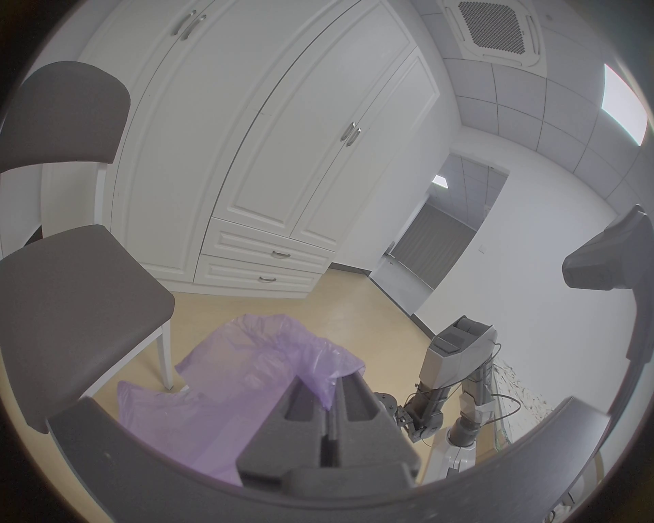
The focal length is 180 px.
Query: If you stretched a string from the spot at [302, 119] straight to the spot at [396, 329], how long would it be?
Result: 75.5 in.
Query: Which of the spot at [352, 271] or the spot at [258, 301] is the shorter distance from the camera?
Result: The spot at [258, 301].
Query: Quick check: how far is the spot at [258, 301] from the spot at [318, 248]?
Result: 19.5 in.
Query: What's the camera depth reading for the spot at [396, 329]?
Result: 68.3 in.
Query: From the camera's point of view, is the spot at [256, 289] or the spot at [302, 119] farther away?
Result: The spot at [256, 289].
